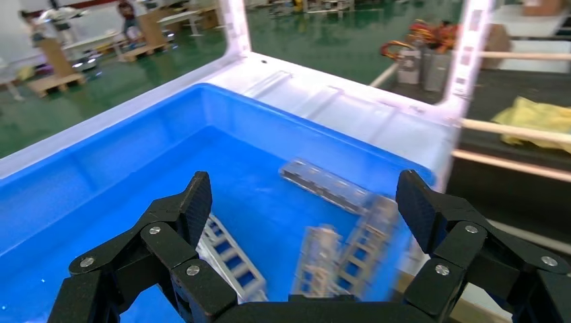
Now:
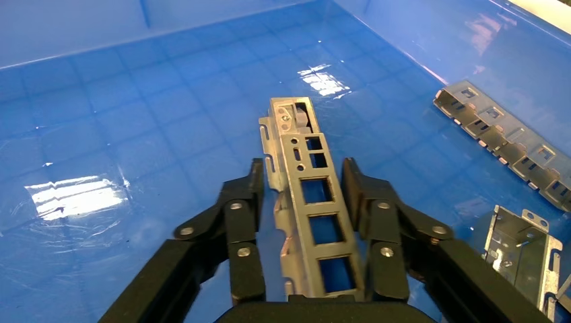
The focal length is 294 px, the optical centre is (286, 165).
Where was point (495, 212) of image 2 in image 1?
[311, 230]
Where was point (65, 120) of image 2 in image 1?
[57, 265]
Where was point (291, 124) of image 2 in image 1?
hidden
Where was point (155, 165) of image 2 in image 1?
hidden
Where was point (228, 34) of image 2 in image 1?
[148, 173]
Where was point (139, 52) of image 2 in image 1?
[93, 204]
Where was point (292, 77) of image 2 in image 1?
hidden
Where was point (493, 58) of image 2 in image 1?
[302, 143]
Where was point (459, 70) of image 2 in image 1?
[291, 151]
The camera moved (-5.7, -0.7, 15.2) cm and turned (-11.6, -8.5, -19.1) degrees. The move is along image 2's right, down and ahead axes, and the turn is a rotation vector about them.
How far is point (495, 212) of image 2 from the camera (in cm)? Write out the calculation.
In image 1: (311, 230)
Lens distortion: small
With the camera's turn undone = (311, 230) rotated by (11.6, 8.5, 19.1) degrees = (341, 183)
Parallax in x = 341 - 495 = -154 px
Pixels from centre = 341 - 286 = 55 px
Depth = (focal length * move right - pixels from centre * move ahead) / parallax = (294 * (-5.7) - 55 * 15.2) / (-154) = (-1675.8 - 836) / (-154) = -2511.8 / (-154) = 16.3 cm
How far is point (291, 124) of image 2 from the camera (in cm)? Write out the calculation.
In image 1: hidden, so can't triangulate
Depth by eye ≈ 17.7 cm
